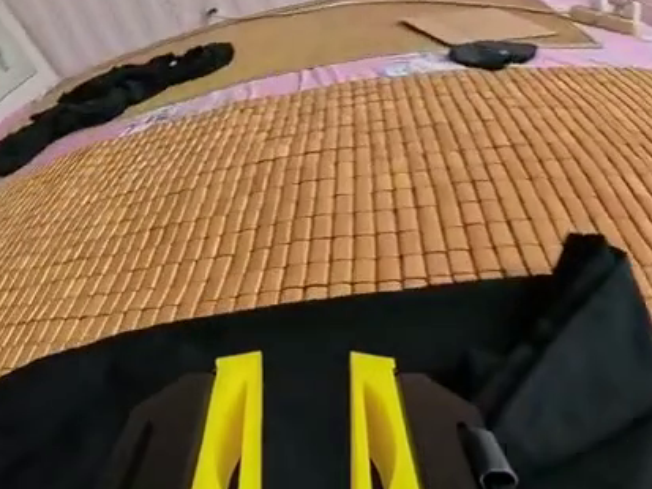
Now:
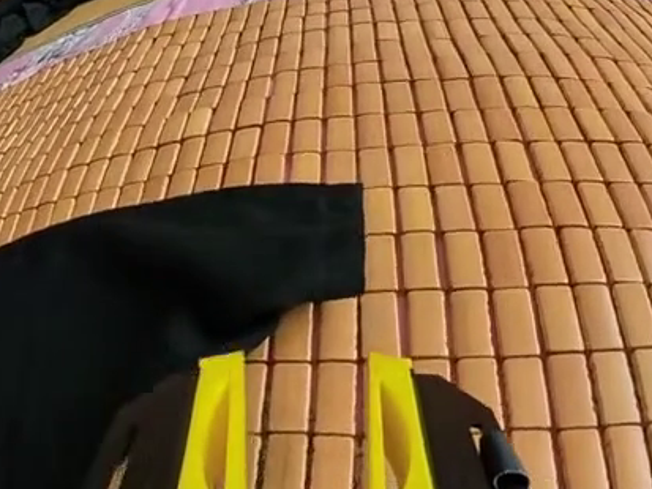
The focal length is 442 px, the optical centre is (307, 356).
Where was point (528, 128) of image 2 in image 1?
[462, 147]
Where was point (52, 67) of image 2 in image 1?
[162, 124]
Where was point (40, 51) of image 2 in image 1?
[146, 115]
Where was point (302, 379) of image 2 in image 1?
[347, 244]
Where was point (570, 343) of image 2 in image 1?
[477, 223]
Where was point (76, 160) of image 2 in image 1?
[202, 172]
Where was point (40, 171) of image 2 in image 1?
[175, 178]
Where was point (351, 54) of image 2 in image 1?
[368, 119]
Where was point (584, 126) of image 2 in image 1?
[495, 143]
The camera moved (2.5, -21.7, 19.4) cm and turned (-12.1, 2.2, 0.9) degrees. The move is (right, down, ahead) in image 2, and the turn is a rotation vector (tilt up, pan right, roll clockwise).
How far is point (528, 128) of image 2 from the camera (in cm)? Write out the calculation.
Same point in image 1: (462, 147)
Lens distortion: too large to triangulate
Depth ≈ 25.7 cm
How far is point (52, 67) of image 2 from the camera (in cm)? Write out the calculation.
Same point in image 1: (162, 124)
Lens distortion: too large to triangulate
Depth ≈ 48.2 cm
